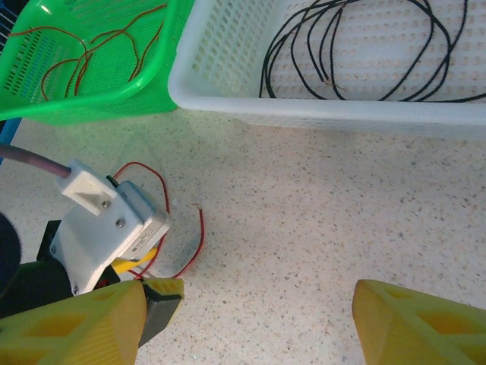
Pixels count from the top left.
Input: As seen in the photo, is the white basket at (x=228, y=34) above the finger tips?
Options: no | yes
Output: yes
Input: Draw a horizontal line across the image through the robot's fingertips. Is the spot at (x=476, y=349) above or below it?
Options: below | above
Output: below
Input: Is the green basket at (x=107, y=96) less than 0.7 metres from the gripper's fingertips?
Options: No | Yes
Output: Yes
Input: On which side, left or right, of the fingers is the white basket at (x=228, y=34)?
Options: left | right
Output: left
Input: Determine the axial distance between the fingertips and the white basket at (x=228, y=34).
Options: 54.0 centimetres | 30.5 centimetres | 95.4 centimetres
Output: 30.5 centimetres
